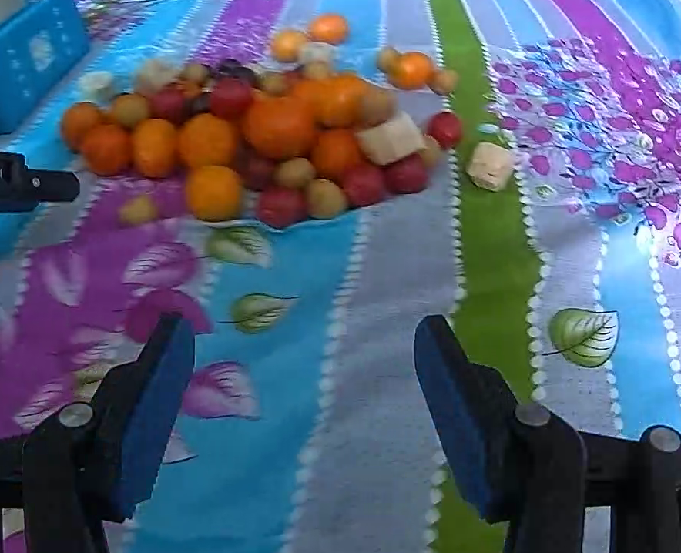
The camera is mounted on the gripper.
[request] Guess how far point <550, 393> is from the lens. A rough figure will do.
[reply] 21 centimetres.
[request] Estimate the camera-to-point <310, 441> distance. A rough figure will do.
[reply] 20 centimetres.
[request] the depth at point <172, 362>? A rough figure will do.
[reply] 10 centimetres.
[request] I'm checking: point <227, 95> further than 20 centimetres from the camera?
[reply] Yes.
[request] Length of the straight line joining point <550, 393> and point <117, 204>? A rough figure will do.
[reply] 29 centimetres.
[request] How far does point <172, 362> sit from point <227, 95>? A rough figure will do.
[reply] 23 centimetres.
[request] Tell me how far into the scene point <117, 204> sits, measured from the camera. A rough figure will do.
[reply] 29 centimetres.
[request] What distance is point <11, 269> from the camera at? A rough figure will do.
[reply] 25 centimetres.
